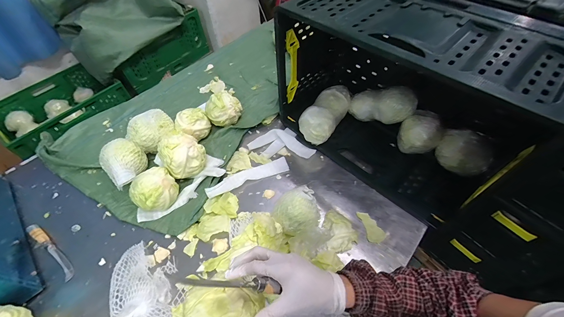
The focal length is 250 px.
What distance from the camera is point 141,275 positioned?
55.6cm

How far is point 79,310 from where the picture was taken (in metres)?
0.567

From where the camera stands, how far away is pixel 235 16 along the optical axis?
1.634 meters

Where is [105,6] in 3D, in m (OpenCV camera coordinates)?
(-0.872, -0.751, 1.226)

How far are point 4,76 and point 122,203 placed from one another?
115.3 cm

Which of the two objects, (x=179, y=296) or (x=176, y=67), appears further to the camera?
(x=176, y=67)

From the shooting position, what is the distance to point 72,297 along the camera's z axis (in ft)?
1.917

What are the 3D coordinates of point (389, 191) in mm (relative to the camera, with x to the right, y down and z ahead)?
(310, 96, 713)

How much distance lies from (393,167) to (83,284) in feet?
2.930

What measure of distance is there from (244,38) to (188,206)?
837mm

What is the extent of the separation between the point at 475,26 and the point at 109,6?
1.527 m

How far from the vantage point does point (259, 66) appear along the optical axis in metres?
1.038

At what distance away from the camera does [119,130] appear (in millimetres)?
876

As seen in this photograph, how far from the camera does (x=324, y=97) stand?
0.787 m

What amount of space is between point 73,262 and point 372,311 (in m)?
0.723

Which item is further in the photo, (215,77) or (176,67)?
(176,67)

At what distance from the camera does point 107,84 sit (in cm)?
136.5

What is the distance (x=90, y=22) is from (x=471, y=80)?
1485 mm

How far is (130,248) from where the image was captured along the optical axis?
63.4 centimetres

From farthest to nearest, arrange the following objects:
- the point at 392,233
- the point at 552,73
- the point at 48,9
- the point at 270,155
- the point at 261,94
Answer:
the point at 48,9 > the point at 261,94 > the point at 270,155 > the point at 392,233 > the point at 552,73

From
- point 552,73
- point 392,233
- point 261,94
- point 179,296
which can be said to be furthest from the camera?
point 261,94

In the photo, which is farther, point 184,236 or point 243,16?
point 243,16

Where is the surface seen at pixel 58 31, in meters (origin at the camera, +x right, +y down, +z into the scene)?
(-1.095, -0.620, 1.213)
